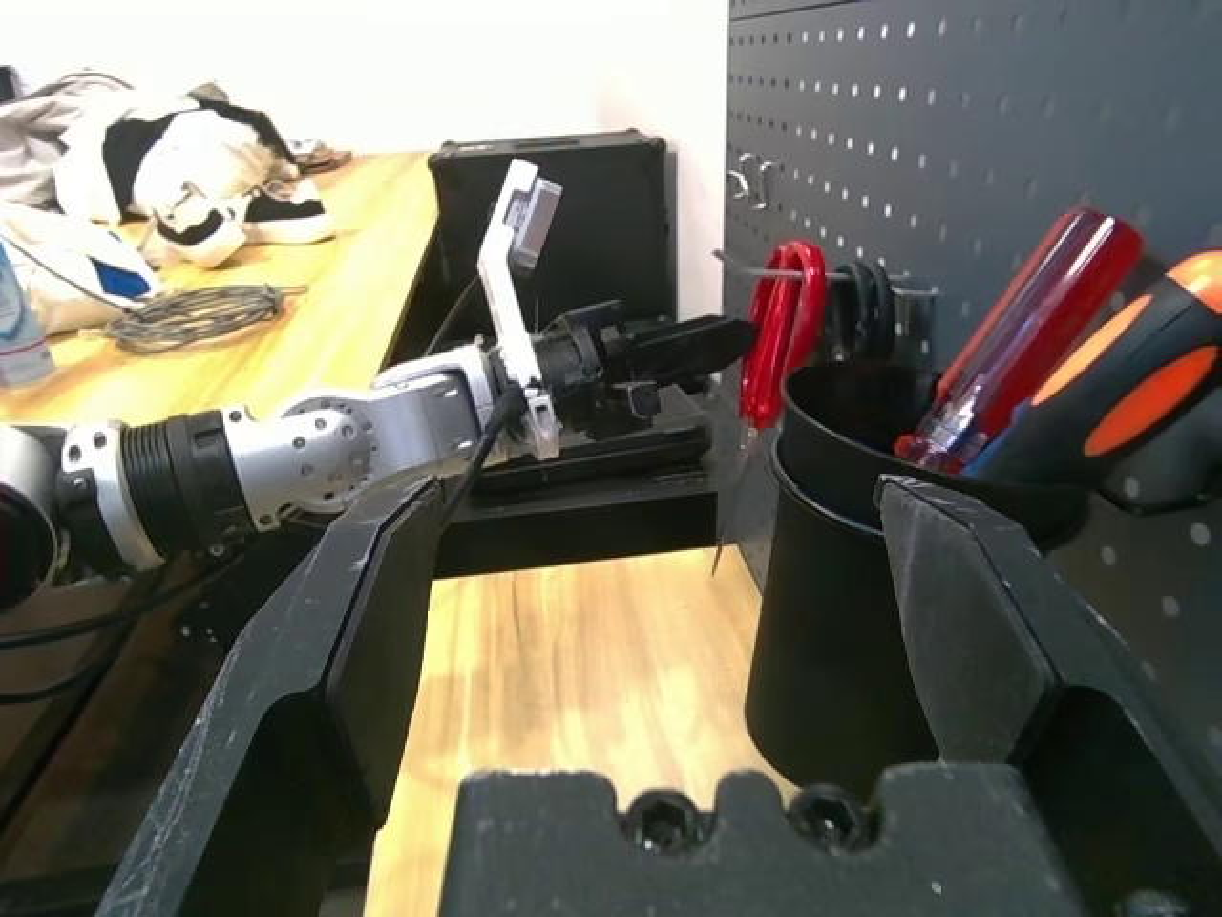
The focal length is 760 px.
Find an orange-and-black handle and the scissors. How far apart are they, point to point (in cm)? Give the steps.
Orange-and-black handle: pixel (1148, 363), depth: about 15.9 cm
Scissors: pixel (787, 304), depth: about 32.7 cm
Difference in the image plane: about 5.8 cm
Depth difference = 32.7 - 15.9 = 16.8 cm
Distance = sqrt(difference in the image plane^2 + depth difference^2) = sqrt(5.8^2 + 16.8^2) = 17.8 cm
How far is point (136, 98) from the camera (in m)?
1.636
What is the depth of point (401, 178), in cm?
183.6
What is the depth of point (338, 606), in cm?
8.5
